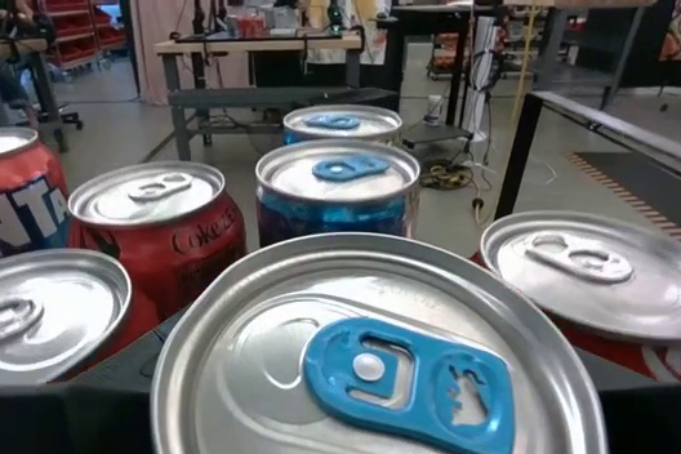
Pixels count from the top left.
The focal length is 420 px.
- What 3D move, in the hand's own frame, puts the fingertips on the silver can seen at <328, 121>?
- 1 millimetre right, then 35 millimetres up, then 90 millimetres forward
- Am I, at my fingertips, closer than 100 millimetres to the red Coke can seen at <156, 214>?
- yep
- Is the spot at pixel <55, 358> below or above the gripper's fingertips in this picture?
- below
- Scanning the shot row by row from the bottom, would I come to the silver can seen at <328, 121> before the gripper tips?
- nope
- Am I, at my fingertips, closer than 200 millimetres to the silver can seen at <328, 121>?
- yep
